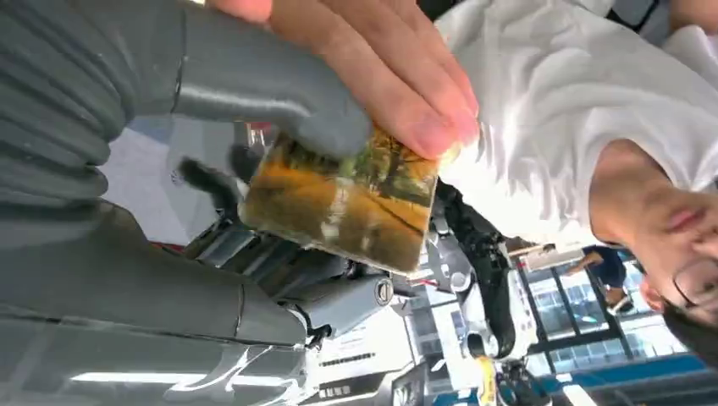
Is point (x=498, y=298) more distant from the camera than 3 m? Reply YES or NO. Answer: NO.
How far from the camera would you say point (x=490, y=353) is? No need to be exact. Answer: Around 1.5 m.
